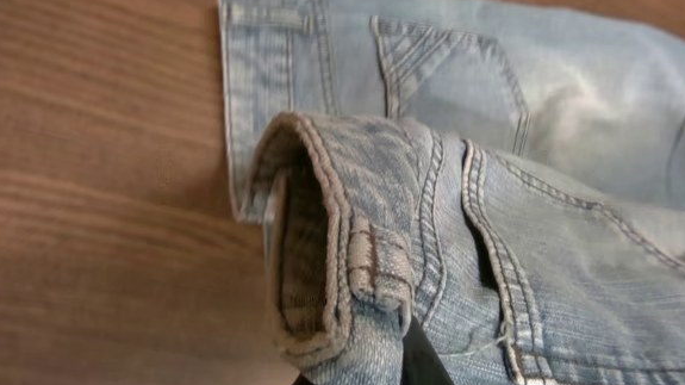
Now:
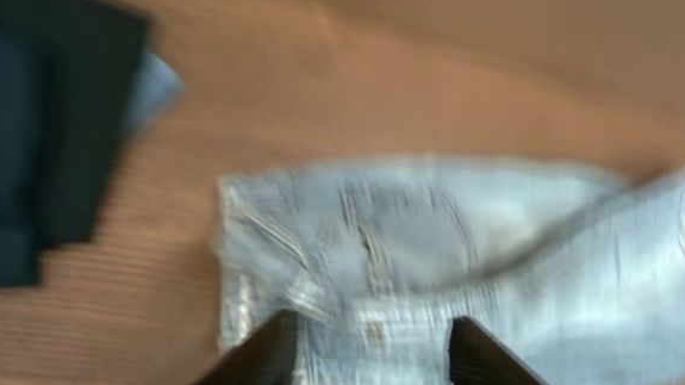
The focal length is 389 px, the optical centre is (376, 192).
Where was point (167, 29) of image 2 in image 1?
out of view
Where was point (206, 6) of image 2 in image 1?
out of view
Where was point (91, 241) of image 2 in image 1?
out of view
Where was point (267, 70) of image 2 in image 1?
out of view
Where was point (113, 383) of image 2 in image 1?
[56, 178]
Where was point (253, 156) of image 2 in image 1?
out of view
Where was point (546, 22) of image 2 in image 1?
out of view
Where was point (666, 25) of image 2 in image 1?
out of view
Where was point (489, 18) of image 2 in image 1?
out of view
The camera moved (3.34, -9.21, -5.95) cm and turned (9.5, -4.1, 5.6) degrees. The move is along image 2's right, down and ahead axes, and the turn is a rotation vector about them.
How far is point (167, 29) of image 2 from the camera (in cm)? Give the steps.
In image 1: out of view, so can't triangulate
Depth by eye ≈ 36.1 cm
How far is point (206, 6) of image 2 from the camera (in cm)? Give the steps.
In image 1: out of view, so can't triangulate
Depth by eye ≈ 37.8 cm
